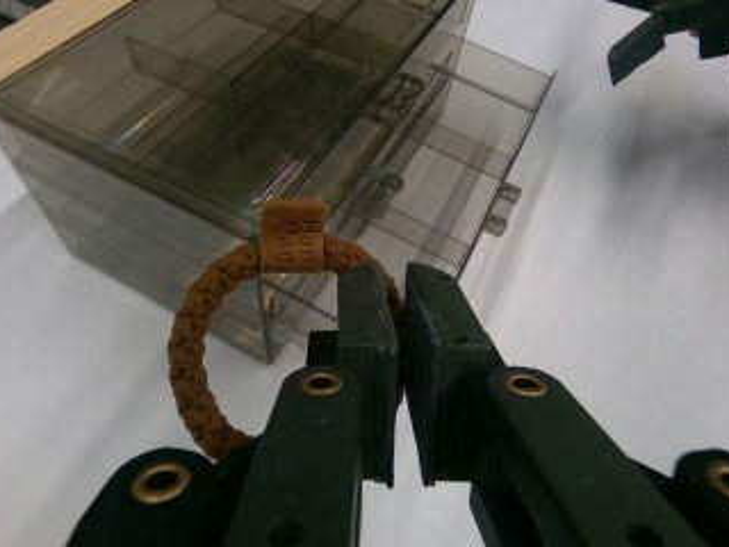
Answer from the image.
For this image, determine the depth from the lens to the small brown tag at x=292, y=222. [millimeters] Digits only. 101
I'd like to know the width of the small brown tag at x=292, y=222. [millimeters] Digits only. 12
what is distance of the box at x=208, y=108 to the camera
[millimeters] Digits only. 244
